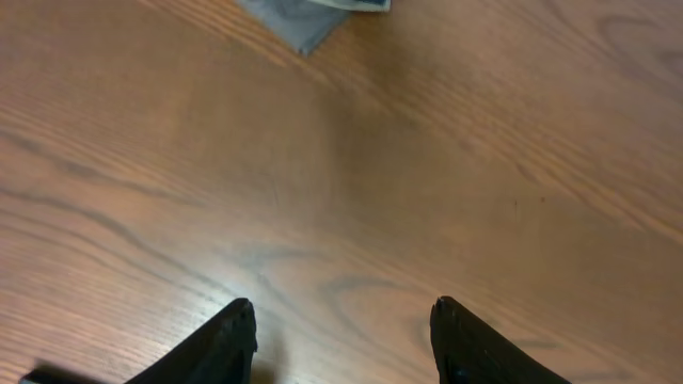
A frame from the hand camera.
How far away is the pale grey garment @ column 302, row 20 from the hand's fingertips?
A: 5 cm
B: 9 cm
C: 37 cm
D: 19 cm
Answer: C
